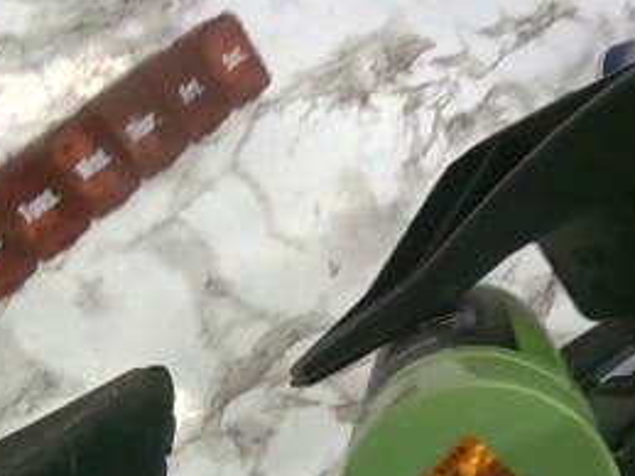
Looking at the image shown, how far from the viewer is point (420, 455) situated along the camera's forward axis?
0.159m

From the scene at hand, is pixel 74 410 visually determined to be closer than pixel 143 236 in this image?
Yes

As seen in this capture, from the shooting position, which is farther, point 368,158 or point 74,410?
point 368,158

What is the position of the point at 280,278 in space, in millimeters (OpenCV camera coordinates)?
(-17, 21, 491)

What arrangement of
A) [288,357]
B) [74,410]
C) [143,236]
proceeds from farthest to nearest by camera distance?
[288,357] → [143,236] → [74,410]

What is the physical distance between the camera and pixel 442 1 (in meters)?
0.576

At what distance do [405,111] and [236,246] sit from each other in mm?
138

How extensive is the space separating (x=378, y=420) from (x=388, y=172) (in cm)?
38.5

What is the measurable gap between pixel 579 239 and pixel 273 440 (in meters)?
0.267

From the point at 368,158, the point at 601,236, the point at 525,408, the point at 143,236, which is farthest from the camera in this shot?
the point at 368,158

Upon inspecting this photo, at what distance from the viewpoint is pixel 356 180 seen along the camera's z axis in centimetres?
52.5

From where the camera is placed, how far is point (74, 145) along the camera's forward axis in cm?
41.2

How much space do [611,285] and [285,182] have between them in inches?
10.69

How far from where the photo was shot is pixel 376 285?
0.253 metres

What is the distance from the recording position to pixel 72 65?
44.0 cm

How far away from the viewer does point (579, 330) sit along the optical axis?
623 mm

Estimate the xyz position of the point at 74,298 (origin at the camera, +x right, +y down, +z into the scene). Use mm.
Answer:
(-101, 26, 430)

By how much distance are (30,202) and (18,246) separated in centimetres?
1.8

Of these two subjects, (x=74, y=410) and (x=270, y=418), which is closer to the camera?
(x=74, y=410)

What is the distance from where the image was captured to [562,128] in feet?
0.639

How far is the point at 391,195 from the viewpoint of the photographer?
538 millimetres

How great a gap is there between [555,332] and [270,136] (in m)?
0.236

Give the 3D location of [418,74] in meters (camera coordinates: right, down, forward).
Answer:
(0.059, -0.094, 0.558)
